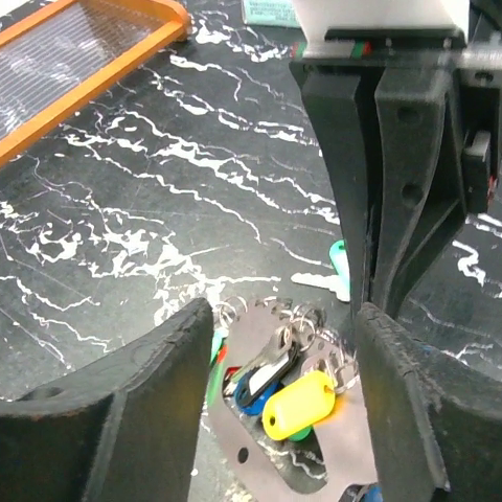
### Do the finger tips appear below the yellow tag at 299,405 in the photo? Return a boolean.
False

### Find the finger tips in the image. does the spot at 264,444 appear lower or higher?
Lower

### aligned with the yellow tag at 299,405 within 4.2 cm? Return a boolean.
False

